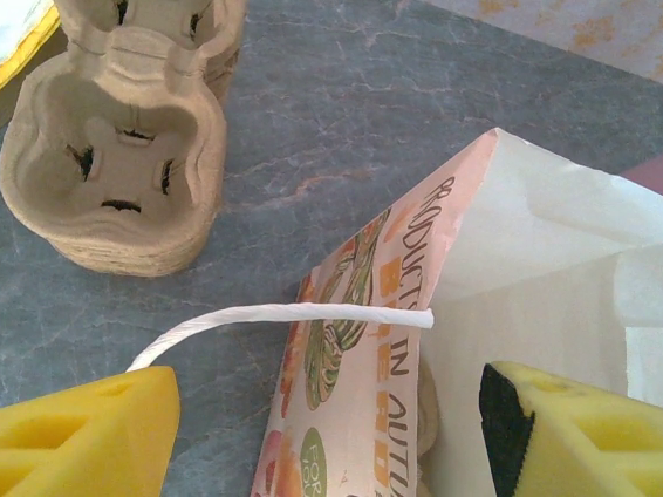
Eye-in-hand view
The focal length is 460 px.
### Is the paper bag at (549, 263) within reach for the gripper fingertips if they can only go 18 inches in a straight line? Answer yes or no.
Yes.

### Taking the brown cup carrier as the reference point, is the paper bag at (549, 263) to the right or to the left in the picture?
Right.

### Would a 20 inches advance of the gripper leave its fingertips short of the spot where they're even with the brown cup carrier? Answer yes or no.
No.

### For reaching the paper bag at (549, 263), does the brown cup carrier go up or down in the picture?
Down.

